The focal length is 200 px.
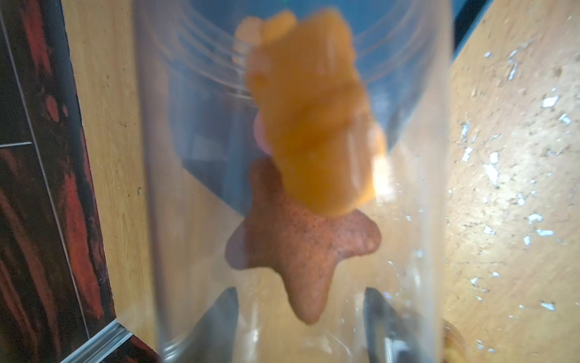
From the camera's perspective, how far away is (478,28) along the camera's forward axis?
12.2 cm

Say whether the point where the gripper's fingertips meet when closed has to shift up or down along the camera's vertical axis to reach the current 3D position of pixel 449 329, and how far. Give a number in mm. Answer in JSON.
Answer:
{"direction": "down", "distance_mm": 73}

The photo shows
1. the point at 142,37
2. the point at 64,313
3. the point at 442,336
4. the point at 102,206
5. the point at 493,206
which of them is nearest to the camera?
the point at 493,206

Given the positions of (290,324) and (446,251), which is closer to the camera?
(446,251)

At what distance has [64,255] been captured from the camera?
351mm

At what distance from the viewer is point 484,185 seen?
14.5 cm

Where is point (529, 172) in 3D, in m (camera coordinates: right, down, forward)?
(0.154, -0.007, 0.135)

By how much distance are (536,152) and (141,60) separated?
34.8cm

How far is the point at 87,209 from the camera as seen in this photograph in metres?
0.344

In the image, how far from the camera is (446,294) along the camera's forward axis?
177mm

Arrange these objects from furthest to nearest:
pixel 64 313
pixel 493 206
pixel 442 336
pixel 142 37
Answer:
pixel 64 313
pixel 142 37
pixel 442 336
pixel 493 206

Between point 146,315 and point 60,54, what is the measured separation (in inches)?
15.95

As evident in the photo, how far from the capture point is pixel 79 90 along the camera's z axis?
0.864 feet

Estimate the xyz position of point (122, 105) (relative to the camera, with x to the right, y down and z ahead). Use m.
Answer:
(-0.211, -0.089, 0.245)

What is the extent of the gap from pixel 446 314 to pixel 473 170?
4.93 inches

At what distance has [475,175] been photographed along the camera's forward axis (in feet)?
0.477

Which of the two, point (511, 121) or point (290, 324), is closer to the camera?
point (511, 121)

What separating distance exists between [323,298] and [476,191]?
14.0 cm

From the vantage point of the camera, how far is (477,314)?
17.3cm

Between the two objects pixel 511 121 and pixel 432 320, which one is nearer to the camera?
pixel 511 121

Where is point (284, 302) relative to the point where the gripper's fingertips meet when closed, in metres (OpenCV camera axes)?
(-0.014, 0.066, 0.118)

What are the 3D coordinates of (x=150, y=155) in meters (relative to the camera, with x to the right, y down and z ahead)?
(-0.181, -0.032, 0.251)

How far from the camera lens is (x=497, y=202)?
5.73 inches

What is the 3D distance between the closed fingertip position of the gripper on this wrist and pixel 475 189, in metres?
0.147

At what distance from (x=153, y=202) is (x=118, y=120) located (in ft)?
0.342

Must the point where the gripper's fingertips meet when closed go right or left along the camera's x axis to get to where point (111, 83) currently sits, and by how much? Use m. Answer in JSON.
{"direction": "left", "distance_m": 0.221}

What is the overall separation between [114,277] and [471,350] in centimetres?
53.8
